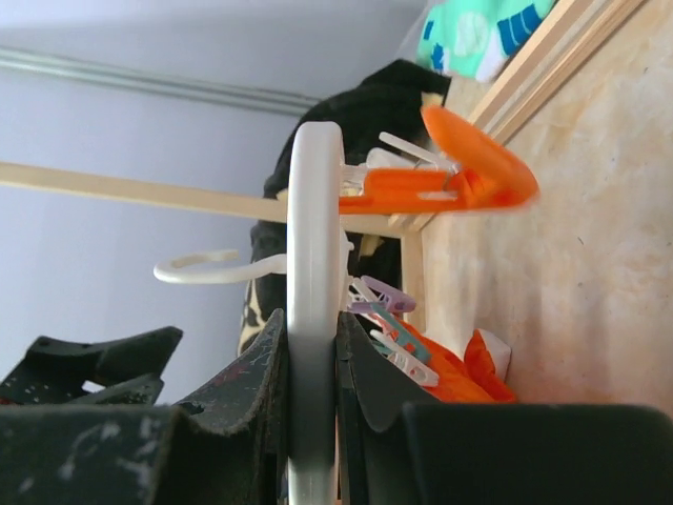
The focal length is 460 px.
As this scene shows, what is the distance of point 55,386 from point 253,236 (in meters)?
0.378

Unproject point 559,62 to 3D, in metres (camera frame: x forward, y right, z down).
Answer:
(0.329, 0.162, -0.137)

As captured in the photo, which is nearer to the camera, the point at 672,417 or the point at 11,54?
the point at 672,417

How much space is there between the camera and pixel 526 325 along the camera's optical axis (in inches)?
14.18

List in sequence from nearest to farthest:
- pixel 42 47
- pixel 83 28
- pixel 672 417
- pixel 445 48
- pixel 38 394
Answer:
pixel 672 417
pixel 38 394
pixel 445 48
pixel 83 28
pixel 42 47

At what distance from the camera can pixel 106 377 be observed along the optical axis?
1.177ft

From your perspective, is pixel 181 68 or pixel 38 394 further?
pixel 181 68

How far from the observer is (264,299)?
0.631 m

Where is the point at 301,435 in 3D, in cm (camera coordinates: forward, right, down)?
(11.4, -0.9, 4.6)

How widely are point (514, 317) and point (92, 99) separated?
0.851 metres

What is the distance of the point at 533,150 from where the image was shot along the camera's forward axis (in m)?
0.378

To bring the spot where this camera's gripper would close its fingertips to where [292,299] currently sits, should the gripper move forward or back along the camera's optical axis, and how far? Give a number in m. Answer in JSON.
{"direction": "back", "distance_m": 0.032}

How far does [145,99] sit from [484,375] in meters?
0.820

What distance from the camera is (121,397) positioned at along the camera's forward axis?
0.291m

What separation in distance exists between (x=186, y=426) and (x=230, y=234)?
86.5 cm

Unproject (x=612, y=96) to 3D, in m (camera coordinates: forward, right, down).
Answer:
(0.299, 0.182, -0.103)

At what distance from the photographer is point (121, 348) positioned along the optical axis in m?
0.351

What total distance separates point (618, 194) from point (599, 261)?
1.73 inches

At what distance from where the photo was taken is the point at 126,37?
0.765m

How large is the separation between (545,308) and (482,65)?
10.06 inches

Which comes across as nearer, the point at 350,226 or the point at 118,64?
the point at 350,226

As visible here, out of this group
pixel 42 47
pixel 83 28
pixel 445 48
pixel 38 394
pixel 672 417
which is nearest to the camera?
pixel 672 417

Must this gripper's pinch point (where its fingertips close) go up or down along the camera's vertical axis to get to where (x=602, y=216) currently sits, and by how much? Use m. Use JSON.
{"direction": "up", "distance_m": 0.045}

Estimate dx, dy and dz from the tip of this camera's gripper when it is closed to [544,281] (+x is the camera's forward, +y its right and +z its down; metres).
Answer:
(0.197, 0.163, 0.001)

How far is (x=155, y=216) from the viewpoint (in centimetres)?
85.0

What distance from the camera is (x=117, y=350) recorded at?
1.153 feet

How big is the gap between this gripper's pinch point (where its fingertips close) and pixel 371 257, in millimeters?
452
